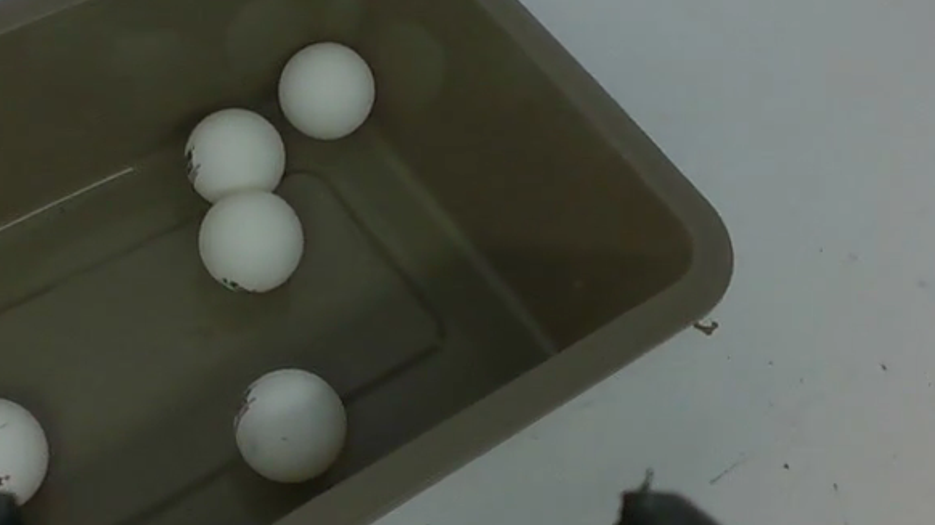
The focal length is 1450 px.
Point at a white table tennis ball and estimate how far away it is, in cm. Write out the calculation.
Location: (254, 243)
Opposite edges: (198, 241), (302, 241)
Size in the image = 302 - 198 = 104 px
Actual size ≈ 3.9 cm
Depth = focal length * actual size / size in the image = 1450 * 3.9 / 104 = 54.4 cm
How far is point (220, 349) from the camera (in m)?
0.553
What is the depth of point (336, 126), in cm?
59.7
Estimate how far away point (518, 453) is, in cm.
54.5
